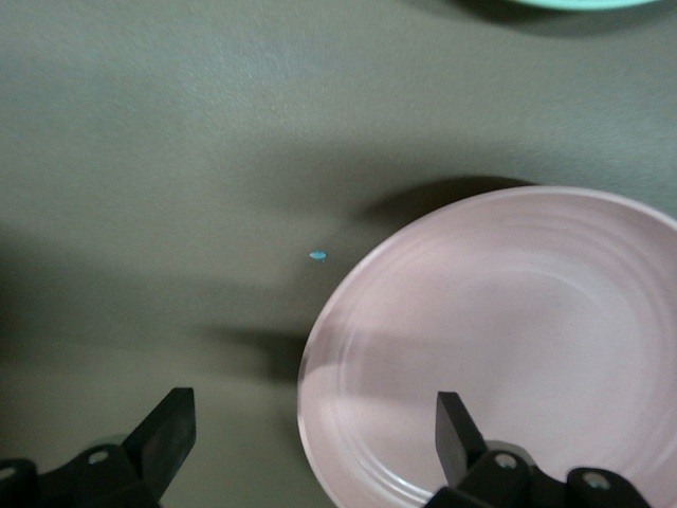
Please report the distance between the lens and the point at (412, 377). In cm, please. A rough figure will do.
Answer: Estimated at 20 centimetres.
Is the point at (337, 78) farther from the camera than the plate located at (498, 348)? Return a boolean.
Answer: false
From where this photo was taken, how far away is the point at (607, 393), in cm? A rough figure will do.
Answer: Roughly 20 centimetres.
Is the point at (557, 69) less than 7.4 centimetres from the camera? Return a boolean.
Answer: false
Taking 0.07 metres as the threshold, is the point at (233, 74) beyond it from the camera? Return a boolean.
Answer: true
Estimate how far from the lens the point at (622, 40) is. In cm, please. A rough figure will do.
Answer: Its depth is about 16 centimetres.
